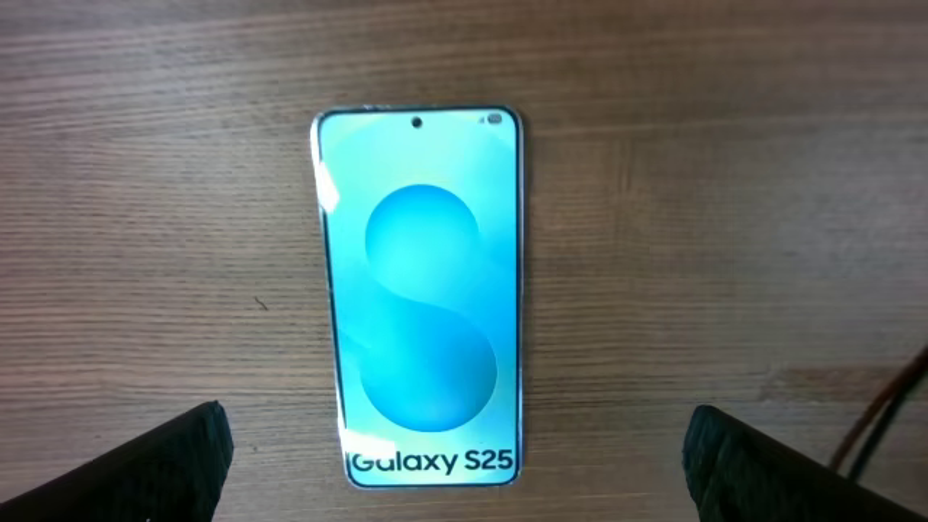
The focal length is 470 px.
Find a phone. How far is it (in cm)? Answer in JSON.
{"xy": [416, 166], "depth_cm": 15.9}
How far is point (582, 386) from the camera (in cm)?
18.7
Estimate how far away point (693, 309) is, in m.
0.181
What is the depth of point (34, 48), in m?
0.155
